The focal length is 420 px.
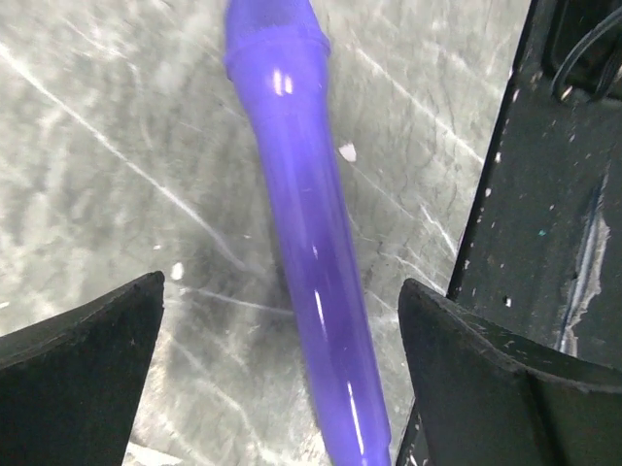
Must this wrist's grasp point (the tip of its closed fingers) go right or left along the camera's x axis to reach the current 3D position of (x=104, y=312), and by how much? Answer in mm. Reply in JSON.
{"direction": "left", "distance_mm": 41}

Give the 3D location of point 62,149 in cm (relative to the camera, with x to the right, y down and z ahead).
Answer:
(-12.3, -4.1, 20.3)

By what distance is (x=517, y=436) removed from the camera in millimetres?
70

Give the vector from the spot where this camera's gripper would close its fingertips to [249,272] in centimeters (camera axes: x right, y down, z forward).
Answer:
(-2.0, 0.1, 6.0)

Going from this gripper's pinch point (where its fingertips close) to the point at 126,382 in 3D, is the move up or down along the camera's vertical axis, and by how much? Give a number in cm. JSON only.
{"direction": "down", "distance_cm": 2.4}

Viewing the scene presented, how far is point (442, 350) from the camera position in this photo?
0.105m

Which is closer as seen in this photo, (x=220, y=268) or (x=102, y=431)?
(x=102, y=431)

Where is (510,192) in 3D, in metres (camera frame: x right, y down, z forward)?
(0.108, -0.022, 0.230)

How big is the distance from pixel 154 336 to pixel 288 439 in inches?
3.95

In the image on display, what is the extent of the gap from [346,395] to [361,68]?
167 millimetres

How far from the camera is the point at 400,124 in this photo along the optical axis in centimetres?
22.8

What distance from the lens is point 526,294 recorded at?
224mm

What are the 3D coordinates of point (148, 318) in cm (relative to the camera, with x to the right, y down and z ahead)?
(-5.2, 2.7, 13.2)

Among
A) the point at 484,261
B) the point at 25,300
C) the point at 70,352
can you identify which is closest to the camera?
the point at 70,352

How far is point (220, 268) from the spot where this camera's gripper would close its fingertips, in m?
0.067

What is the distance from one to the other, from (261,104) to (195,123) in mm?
48

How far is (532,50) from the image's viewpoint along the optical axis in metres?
0.241

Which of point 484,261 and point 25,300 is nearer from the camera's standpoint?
point 25,300

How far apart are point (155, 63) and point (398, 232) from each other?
0.154m

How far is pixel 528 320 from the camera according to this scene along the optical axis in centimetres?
22.3

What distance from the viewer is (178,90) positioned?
214 mm

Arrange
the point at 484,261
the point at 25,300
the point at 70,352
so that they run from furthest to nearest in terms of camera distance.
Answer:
the point at 484,261 → the point at 25,300 → the point at 70,352

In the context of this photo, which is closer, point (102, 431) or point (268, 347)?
point (102, 431)

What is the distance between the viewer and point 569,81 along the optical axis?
0.236 metres

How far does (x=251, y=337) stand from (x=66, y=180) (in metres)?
0.120

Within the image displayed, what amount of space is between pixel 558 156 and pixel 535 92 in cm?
3.8

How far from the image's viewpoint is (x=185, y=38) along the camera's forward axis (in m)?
0.218
